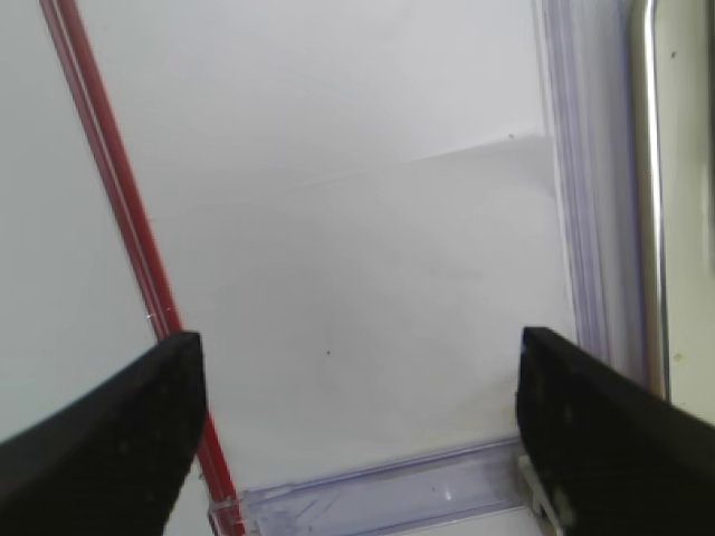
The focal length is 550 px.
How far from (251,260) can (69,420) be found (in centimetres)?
13.1

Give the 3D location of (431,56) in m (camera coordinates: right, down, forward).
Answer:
(0.025, -0.065, 0.191)

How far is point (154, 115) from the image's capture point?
0.635 feet

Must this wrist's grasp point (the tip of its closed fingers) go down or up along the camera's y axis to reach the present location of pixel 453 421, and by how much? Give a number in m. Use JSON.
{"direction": "down", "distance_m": 0.049}

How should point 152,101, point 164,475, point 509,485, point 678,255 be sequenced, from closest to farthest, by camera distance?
point 164,475 → point 152,101 → point 678,255 → point 509,485

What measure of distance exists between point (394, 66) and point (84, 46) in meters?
0.105

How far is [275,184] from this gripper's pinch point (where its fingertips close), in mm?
100

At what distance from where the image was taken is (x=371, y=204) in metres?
0.206

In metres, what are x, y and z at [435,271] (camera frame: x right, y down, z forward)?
(0.030, 0.012, 0.215)

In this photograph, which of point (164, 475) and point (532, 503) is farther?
point (532, 503)

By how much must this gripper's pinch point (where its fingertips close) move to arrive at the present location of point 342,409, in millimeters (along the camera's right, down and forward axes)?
(-8, 43, 111)

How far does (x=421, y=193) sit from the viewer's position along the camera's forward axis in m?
0.206

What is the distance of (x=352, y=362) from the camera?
226 millimetres

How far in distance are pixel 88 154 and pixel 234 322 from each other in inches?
3.20

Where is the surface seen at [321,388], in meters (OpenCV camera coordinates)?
(-0.016, 0.061, 0.228)

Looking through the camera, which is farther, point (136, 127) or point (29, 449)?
point (136, 127)

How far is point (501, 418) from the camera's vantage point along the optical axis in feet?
0.775

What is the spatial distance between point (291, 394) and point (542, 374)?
0.144 meters

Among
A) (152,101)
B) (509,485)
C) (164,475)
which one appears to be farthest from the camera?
(509,485)

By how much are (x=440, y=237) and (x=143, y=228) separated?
0.368 ft

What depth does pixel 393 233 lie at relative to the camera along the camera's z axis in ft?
0.689

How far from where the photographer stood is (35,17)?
182 millimetres

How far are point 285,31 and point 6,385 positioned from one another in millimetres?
178

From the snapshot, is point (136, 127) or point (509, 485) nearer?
point (136, 127)

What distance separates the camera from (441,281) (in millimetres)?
217

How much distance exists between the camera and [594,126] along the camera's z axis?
0.201 m

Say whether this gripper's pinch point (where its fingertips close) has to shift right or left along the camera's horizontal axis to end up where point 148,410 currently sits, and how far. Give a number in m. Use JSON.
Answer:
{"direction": "left", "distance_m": 0.036}
